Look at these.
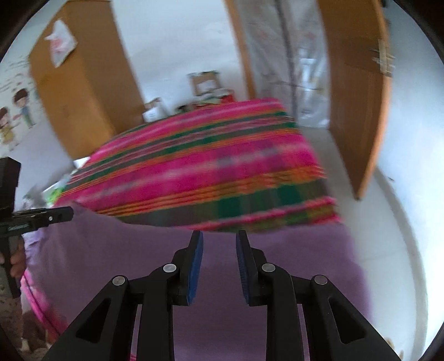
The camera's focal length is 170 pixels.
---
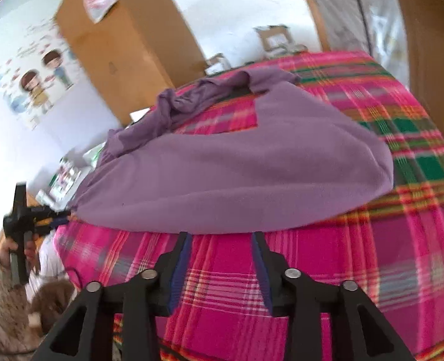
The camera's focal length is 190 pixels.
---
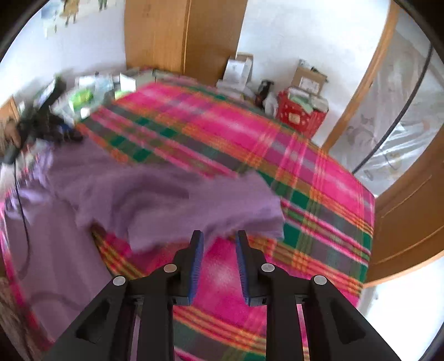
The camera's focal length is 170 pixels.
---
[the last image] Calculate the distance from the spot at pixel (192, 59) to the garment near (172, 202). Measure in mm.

1042

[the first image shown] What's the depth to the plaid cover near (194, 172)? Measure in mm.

291

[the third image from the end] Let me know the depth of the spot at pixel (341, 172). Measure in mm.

1106

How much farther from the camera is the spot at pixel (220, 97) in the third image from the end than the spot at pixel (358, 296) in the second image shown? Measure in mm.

1048

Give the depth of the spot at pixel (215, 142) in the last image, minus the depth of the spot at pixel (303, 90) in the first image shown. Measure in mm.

-1052

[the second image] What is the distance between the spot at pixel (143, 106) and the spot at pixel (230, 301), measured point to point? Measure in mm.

1546

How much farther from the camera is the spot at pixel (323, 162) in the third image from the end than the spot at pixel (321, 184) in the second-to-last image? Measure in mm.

1074

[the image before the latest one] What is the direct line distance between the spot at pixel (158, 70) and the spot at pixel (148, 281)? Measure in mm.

1304

